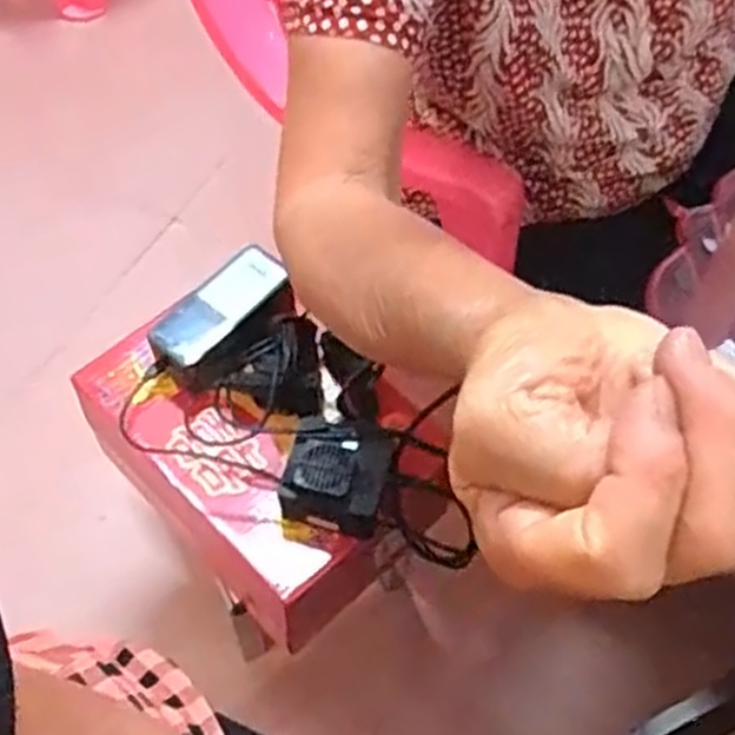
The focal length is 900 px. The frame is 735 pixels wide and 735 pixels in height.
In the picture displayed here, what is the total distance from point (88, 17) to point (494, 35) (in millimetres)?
1325

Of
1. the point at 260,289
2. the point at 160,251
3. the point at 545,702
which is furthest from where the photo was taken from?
the point at 160,251

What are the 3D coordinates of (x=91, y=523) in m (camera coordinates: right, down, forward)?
(-0.347, 0.196, 1.135)

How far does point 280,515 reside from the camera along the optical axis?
722 millimetres

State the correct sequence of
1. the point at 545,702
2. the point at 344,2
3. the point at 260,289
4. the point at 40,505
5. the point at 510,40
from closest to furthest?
the point at 344,2
the point at 510,40
the point at 260,289
the point at 545,702
the point at 40,505

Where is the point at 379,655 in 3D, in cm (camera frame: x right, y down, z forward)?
(1.4, 33.2, 104.3)

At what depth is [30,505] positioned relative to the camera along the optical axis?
1160mm

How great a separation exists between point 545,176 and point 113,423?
0.417 metres

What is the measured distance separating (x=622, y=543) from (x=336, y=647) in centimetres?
89.6

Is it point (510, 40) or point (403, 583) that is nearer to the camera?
point (510, 40)

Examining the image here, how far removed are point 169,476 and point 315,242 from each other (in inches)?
14.93

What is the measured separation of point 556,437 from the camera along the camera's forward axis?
0.725 ft

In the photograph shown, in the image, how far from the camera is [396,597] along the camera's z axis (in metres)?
1.045

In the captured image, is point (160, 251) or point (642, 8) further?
point (160, 251)

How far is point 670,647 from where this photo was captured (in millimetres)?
970

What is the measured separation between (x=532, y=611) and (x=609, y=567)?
0.861 m

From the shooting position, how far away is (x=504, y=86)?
0.574m

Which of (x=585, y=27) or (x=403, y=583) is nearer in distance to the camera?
(x=585, y=27)

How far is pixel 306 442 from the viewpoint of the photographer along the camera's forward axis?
0.694 metres

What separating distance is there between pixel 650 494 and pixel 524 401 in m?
0.040

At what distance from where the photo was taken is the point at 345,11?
450 mm

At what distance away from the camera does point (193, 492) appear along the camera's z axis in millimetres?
728

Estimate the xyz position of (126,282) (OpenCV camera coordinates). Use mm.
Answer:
(-381, -135, 1421)
